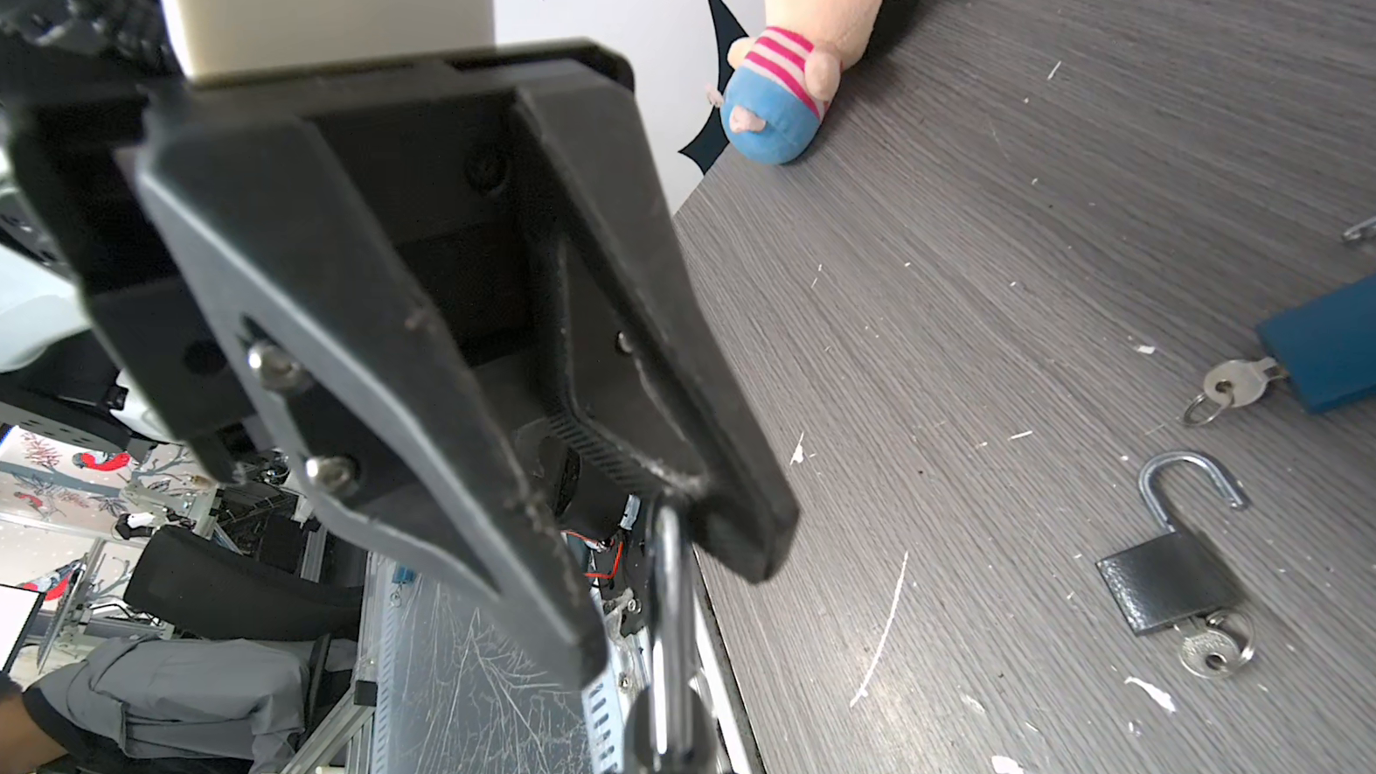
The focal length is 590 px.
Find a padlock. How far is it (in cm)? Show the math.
Pixel: (1170, 582)
Endpoints: (1149, 461), (1198, 616)
Size in pixels = √((1198 − 1149)² + (616 − 461)²) = 163 px
True size ≈ 5.9 cm
Depth = focal length × true size ÷ size in pixels = 590 × 5.9 ÷ 163 = 21.4 cm
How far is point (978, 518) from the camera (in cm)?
28.5
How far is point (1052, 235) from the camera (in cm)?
30.3
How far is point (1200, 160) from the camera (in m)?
0.264
